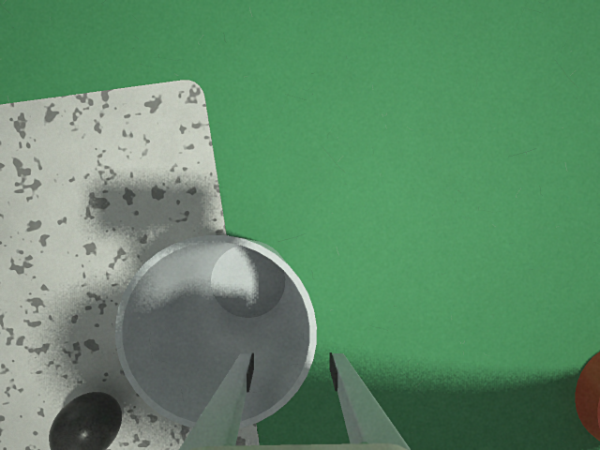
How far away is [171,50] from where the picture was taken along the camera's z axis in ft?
0.749

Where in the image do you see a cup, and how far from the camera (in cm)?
(213, 323), 21.1 cm

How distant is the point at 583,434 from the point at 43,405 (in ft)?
1.427

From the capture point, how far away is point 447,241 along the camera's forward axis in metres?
0.242

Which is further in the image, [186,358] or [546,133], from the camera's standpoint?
[546,133]

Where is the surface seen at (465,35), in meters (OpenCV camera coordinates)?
(0.125, -0.143, 0.233)

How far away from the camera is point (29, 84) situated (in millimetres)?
227

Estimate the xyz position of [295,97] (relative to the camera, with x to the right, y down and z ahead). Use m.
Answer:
(-0.003, -0.096, 0.233)

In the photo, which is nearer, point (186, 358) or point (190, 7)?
point (186, 358)

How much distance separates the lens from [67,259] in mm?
234

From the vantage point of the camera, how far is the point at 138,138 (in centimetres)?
23.0

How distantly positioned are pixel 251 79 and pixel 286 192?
0.088m

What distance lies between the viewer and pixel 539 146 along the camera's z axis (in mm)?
239

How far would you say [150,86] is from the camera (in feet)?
0.748

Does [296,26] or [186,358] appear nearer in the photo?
[186,358]

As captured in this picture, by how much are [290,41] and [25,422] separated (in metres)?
0.357

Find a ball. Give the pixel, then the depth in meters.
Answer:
(86,423), 0.205 meters

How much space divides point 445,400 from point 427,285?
9.6cm

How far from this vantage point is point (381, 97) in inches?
9.22
